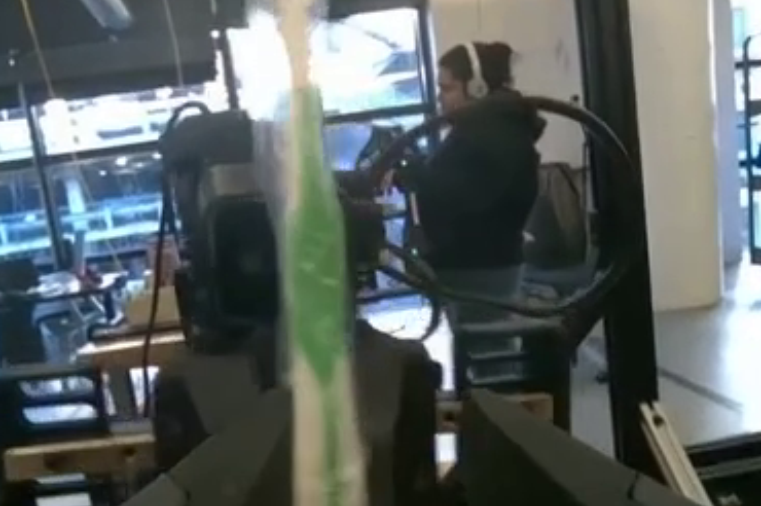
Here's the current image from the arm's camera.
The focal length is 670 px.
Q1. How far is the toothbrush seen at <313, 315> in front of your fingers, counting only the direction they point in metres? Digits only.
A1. 0.019

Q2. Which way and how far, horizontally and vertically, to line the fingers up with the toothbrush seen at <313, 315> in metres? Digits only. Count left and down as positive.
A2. [0.013, -0.010]

